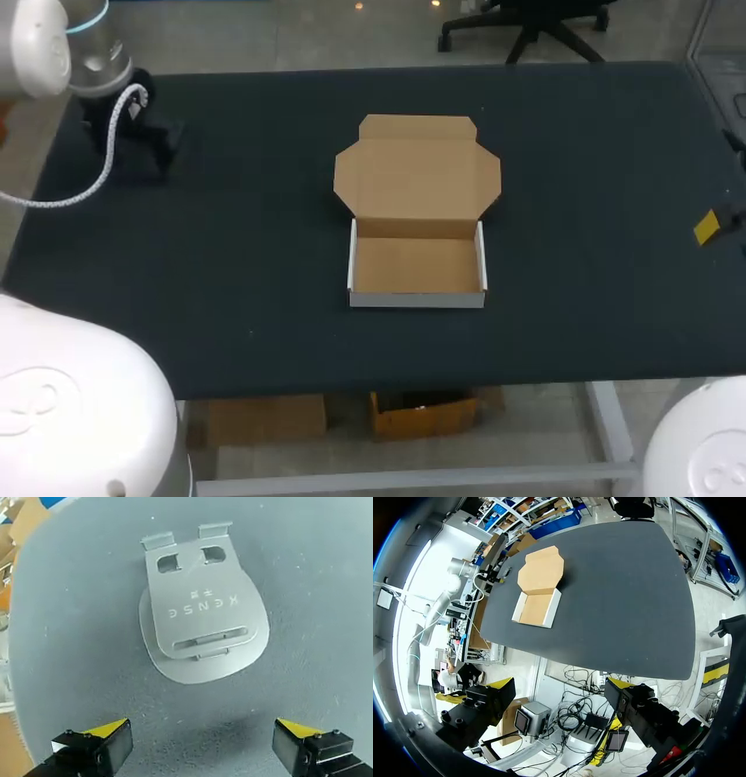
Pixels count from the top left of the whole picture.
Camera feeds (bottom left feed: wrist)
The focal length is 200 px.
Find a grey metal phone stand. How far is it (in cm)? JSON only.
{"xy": [198, 615], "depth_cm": 11.3}
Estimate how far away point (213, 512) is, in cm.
14.6
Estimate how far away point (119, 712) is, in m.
0.129
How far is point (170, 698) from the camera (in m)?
0.130
